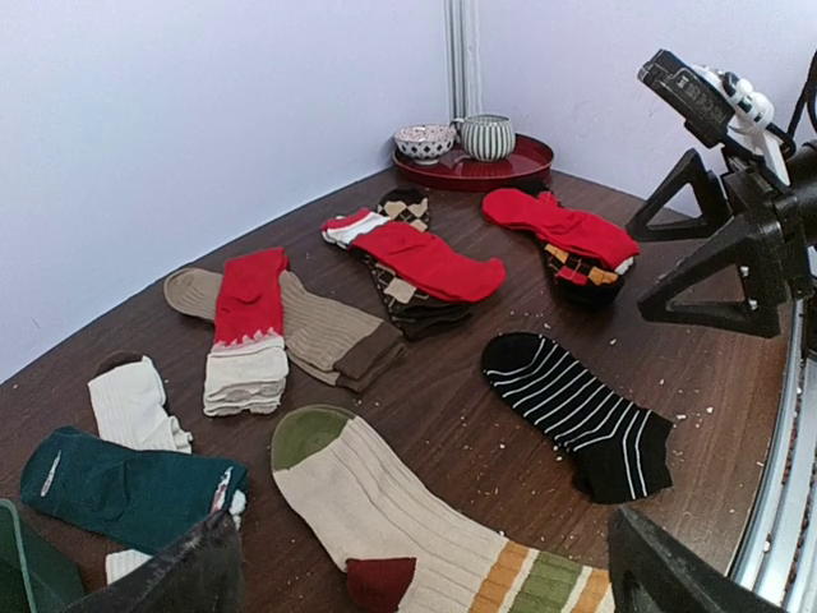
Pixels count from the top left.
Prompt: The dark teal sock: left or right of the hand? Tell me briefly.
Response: Left.

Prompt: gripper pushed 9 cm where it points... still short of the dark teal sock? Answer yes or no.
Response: Yes

